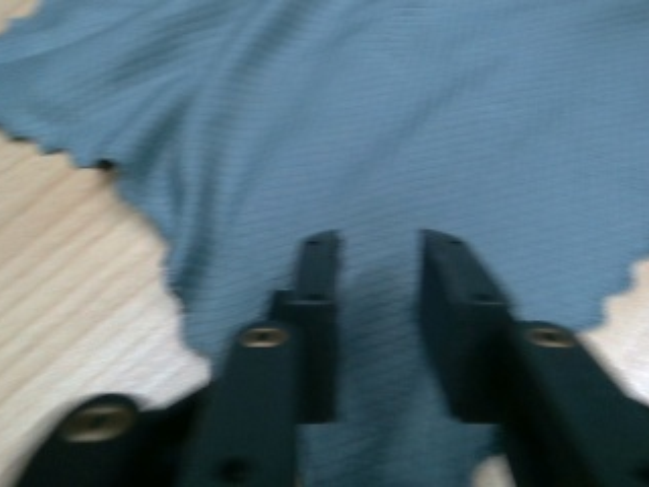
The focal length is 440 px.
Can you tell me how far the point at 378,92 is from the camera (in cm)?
14.5

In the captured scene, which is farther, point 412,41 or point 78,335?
point 412,41

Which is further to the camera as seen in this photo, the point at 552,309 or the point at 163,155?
the point at 163,155

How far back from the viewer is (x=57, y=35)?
16.8 centimetres

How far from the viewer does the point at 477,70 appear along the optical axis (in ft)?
0.480

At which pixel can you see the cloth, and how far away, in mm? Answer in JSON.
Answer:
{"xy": [394, 130], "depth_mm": 138}

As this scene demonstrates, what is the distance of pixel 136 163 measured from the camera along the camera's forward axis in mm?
138

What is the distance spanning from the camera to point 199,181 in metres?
0.134

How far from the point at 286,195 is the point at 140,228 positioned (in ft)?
0.141

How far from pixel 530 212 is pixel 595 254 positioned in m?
0.020

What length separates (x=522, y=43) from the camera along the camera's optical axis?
15.0cm

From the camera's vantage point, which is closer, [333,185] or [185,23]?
[333,185]

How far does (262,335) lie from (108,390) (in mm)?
60

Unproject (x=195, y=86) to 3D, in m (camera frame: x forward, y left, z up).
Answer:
(0.151, 0.044, 0.054)

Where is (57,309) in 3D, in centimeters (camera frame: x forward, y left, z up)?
(11.8, 7.1, -1.8)

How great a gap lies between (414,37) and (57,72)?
5.04 inches

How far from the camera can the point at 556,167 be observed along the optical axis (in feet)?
0.418

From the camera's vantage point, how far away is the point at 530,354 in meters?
0.062
